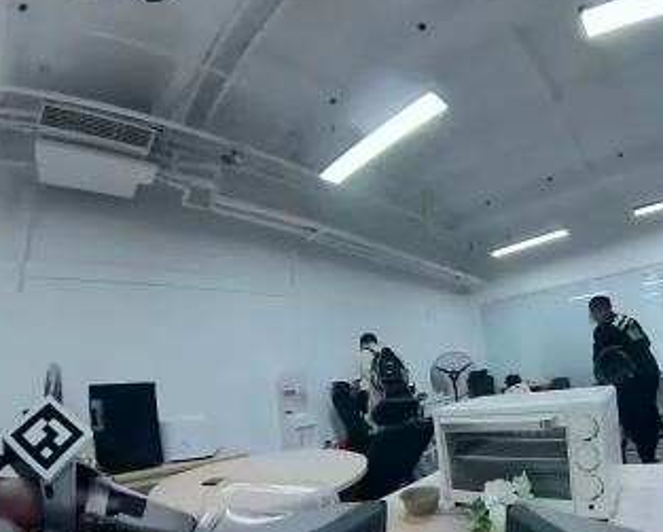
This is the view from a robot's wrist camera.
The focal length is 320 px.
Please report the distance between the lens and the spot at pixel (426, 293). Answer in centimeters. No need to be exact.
Roughly 504 cm.

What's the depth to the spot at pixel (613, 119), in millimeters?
About 2685 mm.

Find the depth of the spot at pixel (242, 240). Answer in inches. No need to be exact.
It's roughly 144 in from the lens.

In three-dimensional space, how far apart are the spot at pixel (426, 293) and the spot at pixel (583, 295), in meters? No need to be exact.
The distance is about 2.57 m.

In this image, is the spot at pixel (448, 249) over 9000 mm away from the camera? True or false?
false

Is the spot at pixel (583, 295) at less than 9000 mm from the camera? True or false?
true

